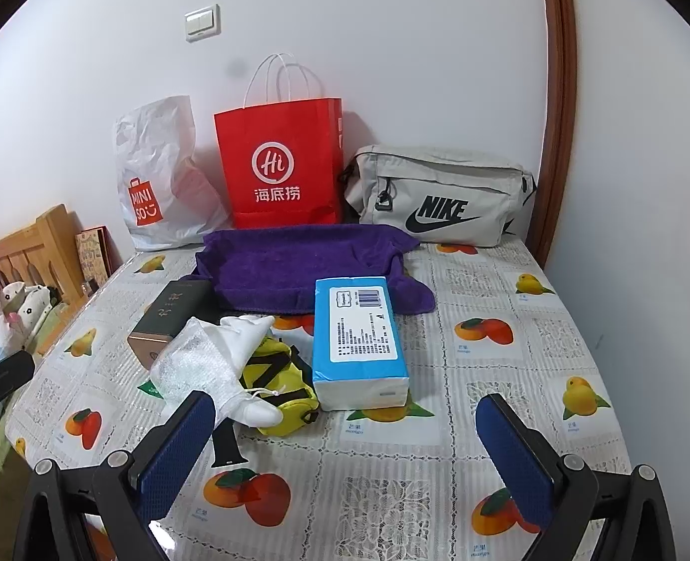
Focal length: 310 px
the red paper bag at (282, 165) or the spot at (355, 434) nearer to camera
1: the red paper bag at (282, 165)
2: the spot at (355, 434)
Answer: 2
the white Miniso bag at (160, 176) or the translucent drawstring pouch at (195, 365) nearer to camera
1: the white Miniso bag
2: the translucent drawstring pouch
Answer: 2
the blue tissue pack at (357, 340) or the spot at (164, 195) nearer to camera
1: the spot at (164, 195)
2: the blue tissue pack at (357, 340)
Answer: 2
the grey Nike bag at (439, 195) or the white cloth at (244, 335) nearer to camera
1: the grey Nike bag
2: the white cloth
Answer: 2
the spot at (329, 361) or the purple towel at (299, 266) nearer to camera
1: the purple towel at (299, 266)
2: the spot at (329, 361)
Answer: 2
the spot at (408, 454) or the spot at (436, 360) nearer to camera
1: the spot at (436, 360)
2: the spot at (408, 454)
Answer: 2
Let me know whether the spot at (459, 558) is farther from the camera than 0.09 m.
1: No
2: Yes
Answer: 2
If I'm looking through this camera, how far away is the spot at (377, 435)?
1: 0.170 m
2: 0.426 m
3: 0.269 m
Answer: 3
